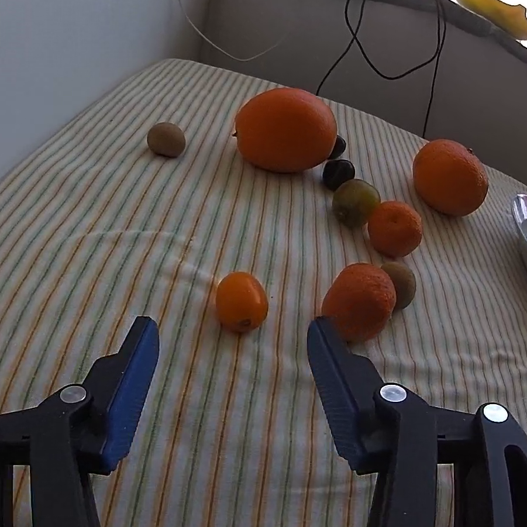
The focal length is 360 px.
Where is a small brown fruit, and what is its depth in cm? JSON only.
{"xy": [167, 140], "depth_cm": 24.8}
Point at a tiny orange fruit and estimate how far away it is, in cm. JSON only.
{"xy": [241, 306], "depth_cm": 15.5}
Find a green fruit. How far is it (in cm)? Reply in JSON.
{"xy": [355, 198], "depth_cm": 23.2}
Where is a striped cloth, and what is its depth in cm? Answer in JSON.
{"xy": [232, 499], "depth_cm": 10.7}
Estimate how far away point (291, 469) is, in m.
0.118
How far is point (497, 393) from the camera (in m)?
0.154
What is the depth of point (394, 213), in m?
0.213
